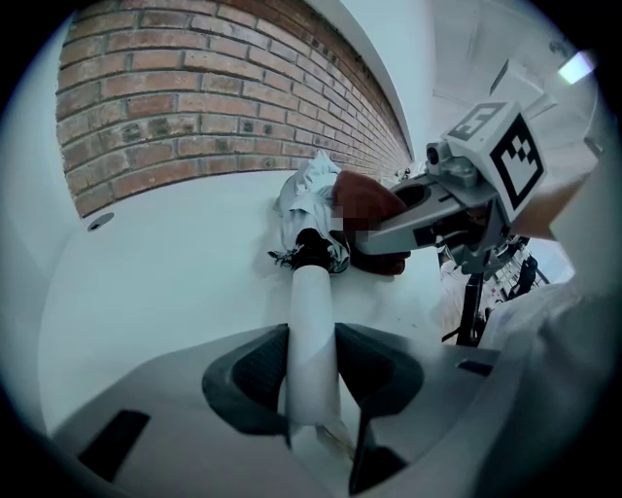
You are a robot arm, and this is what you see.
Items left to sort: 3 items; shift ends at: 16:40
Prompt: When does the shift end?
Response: The shift ends at 16:40.

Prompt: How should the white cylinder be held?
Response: Firmly around its sides, without crushing it.

Prompt: Give me the depth of the point at column 314, row 252. Answer in centimetres. No need to be exact.
Response: Looking through the camera, the point at column 314, row 252 is about 13 centimetres away.

Prompt: Find the depth of the surface at column 324, row 312. Answer in centimetres. No need to be exact.
Response: Measured from the camera, the surface at column 324, row 312 is 10 centimetres away.

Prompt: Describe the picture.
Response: A gripper holds a white cylinder over a white surface, with pale and reddish-brown fabric-like items and a second gripper beyond it, near a brick wall.

Prompt: depth of the surface at column 178, row 260
Answer in centimetres. No need to be exact.
Response: The camera is separated from the surface at column 178, row 260 by 14 centimetres.

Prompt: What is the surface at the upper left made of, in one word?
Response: Brick

Prompt: Say the depth of the surface at column 244, row 291. Answer in centimetres. No need to be exact.
Response: The surface at column 244, row 291 has a depth from the camera of 14 centimetres.

